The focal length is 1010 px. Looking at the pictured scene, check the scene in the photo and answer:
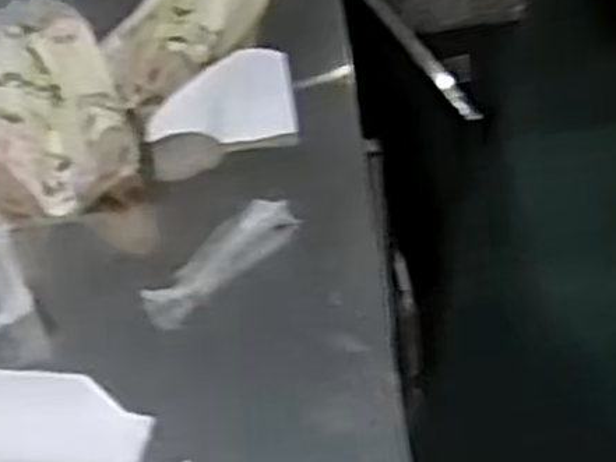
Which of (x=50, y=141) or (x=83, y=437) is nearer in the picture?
(x=83, y=437)

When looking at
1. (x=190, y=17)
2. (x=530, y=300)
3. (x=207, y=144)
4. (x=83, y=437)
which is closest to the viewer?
(x=83, y=437)

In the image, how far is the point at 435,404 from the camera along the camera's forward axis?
1.766m

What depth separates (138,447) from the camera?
0.785 metres

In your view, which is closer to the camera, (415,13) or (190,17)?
(190,17)

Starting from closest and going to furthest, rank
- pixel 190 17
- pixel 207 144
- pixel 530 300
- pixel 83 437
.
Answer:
pixel 83 437, pixel 207 144, pixel 190 17, pixel 530 300

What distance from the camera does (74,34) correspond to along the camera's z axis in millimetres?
1191

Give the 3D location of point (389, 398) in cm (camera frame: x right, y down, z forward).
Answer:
(6.5, 13.4, 81.2)

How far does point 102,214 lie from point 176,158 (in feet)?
0.316

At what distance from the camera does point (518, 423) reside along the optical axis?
1.763 metres

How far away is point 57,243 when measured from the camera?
0.980 metres

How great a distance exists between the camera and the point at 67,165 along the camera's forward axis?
3.473 feet

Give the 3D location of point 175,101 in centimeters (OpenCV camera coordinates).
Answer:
(-13.9, -13.7, 106.7)

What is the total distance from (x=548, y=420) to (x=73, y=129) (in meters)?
1.072

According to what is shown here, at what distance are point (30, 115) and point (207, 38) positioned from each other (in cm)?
20.6

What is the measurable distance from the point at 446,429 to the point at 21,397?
1055mm

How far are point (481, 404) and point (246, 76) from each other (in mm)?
873

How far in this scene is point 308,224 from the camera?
977 mm

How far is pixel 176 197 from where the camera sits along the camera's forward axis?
1.061 meters

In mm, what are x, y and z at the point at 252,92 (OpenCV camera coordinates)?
(-61, -150, 1098)

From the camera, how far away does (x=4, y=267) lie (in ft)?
2.985

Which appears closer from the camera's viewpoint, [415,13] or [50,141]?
[50,141]

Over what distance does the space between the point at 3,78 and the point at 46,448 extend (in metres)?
0.487
